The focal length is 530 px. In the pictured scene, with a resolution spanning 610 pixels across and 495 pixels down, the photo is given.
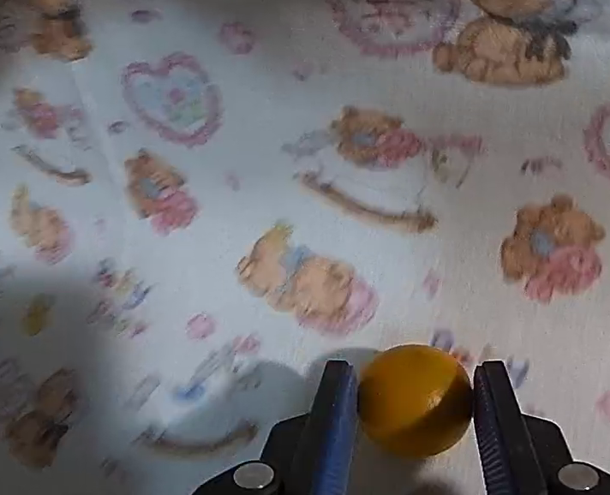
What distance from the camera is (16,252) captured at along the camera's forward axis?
22.2 cm

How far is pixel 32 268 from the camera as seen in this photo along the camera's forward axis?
213 mm

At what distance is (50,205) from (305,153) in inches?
5.15

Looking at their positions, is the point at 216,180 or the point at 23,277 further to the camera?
the point at 23,277

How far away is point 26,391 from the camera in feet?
0.574

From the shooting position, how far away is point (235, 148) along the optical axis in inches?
6.03

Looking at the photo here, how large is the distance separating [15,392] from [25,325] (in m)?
0.030

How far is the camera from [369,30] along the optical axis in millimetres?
107

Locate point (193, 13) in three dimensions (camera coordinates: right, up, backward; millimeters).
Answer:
(-30, 57, -120)

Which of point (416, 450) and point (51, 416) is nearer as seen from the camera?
point (416, 450)

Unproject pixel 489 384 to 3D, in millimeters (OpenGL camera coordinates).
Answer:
(39, -30, -106)

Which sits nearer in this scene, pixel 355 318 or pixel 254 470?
pixel 254 470

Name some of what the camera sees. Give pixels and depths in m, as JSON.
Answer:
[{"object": "bear-print cloth", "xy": [501, 92], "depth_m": 0.107}, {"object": "small orange fruit", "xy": [415, 413], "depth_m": 0.119}]

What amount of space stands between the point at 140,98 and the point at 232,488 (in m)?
0.117

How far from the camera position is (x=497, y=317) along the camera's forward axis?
0.148 metres

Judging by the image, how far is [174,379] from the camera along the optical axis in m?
0.164

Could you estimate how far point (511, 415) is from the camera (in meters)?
0.093

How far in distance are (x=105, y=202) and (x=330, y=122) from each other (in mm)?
108
